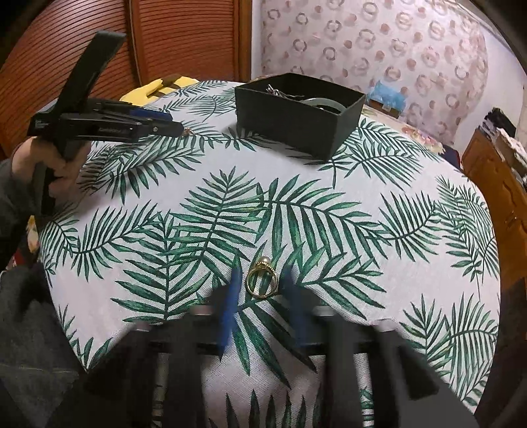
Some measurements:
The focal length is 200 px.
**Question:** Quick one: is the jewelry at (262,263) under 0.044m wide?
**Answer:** yes

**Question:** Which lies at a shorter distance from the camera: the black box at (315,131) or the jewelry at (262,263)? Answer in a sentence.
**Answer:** Weighing the black box at (315,131) against the jewelry at (262,263) for camera distance, the nearer is the jewelry.

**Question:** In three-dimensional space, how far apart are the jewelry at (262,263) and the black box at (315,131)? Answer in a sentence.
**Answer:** Measured in 3D, the distance from the jewelry at (262,263) to the black box at (315,131) is 138mm.

